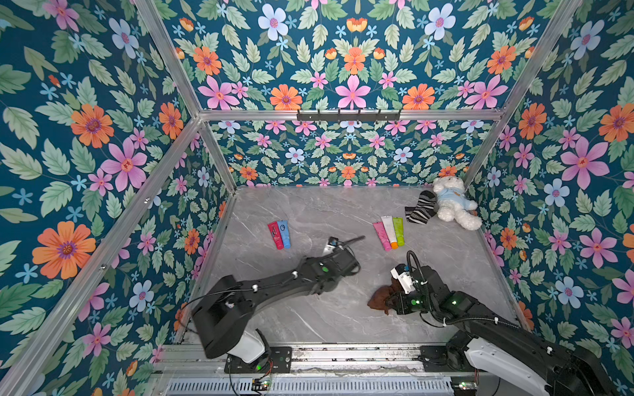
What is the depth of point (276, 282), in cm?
50.6
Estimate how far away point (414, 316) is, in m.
0.838
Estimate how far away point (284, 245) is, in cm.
99.4
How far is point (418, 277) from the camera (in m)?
0.651
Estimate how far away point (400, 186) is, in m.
1.258
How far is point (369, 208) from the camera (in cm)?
113.9
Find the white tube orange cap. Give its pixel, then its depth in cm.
(389, 224), 106.2 cm
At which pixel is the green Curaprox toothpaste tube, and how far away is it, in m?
(398, 221), 1.082 m
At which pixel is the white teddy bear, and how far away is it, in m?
(453, 205), 1.046 m
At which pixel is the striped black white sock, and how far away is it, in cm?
(427, 207), 111.8 cm
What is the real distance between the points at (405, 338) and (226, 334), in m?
0.601
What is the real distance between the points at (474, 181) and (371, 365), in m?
0.943
